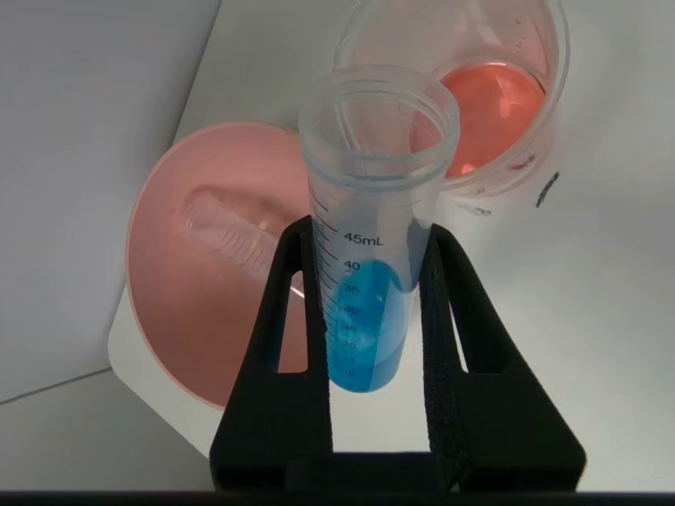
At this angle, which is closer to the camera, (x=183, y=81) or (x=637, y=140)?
(x=637, y=140)

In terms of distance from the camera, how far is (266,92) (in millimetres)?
304

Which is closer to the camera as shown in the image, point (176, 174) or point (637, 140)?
point (637, 140)

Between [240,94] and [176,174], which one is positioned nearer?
[176,174]

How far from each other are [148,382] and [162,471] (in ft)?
0.980

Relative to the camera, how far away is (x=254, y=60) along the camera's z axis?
12.06 inches

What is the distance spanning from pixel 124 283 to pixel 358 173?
0.334 m

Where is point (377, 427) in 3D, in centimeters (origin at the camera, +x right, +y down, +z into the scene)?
(2.5, 11.1, 28.8)

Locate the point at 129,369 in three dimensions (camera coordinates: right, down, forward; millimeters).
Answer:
(-174, 97, 374)

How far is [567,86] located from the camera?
233mm

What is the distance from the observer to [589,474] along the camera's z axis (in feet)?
0.781

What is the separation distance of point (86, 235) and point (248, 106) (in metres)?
0.146

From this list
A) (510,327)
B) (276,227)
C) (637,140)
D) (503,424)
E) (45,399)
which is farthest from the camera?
(45,399)

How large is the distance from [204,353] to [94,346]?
0.538 feet

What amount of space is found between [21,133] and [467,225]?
0.254 metres

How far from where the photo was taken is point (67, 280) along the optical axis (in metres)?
0.320

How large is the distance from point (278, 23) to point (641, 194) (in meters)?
0.237

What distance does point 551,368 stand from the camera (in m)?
0.243

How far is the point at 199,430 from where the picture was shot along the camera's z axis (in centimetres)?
34.7

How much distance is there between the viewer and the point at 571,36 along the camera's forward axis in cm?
23.0

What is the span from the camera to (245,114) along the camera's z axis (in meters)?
0.312

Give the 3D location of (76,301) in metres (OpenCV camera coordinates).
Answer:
(-0.197, 0.037, 0.336)

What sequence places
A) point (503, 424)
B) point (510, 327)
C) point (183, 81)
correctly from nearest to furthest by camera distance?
point (503, 424), point (510, 327), point (183, 81)
